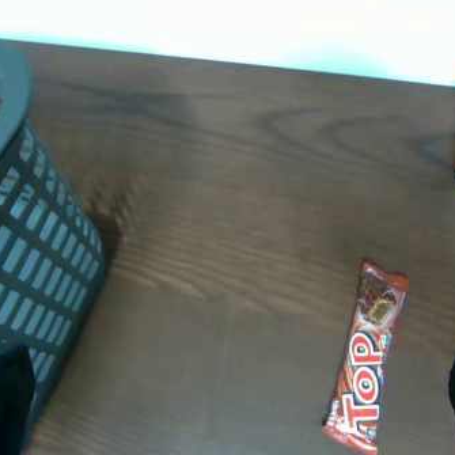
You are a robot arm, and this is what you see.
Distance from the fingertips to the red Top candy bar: 37 cm.
